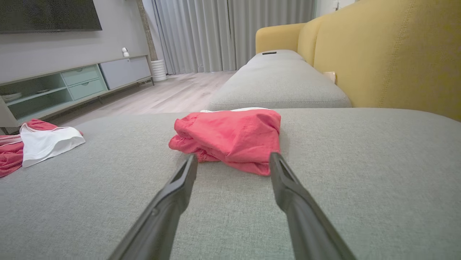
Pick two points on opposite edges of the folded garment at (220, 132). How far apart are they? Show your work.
Actual size ≈ 15.0 cm
Edge pixels: (174, 123), (279, 145)
Size in the image = √((279 − 174)² + (145 − 123)²) = 107 px
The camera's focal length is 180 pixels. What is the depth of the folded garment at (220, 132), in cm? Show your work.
Depth = focal length × actual size ÷ size in the image = 180 × 15.0 ÷ 107 = 25.2 cm
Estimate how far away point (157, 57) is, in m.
3.506
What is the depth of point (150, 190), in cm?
24.4
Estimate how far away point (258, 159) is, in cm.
22.9
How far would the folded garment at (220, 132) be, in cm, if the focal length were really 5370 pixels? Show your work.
Depth = focal length × actual size ÷ size in the image = 5370 × 15.0 ÷ 107 = 752.8 cm
